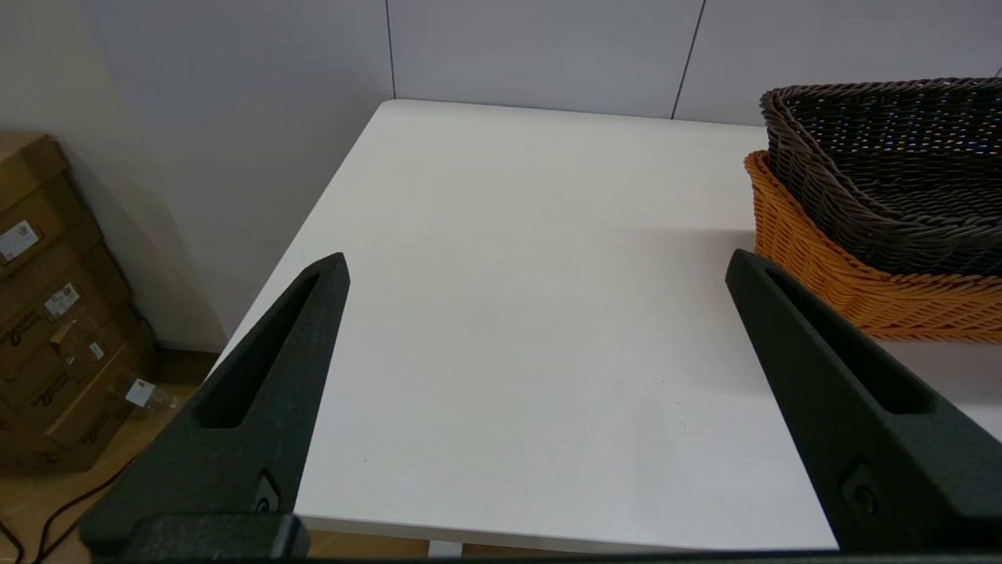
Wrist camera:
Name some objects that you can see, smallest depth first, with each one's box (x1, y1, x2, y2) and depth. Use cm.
1. orange wicker basket: [744, 150, 1002, 343], 35.1 cm
2. dark brown wicker basket: [761, 78, 1002, 276], 49.0 cm
3. brown cardboard box: [0, 175, 85, 280], 78.0 cm
4. brown cardboard box: [0, 215, 101, 323], 78.4 cm
5. brown cardboard box: [0, 304, 139, 431], 84.7 cm
6. brown cardboard box: [0, 245, 128, 374], 91.2 cm
7. brown cardboard box: [0, 324, 157, 470], 95.9 cm

